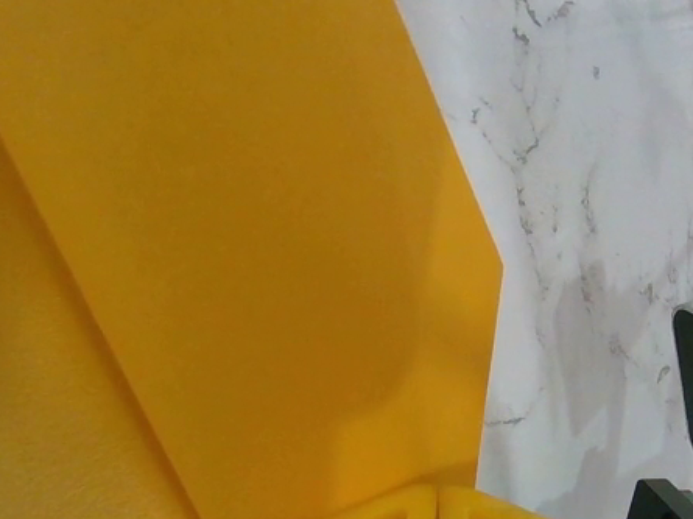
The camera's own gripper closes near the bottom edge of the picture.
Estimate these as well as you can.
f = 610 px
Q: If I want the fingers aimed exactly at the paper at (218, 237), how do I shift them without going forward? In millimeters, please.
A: 27 to the left; 46 up
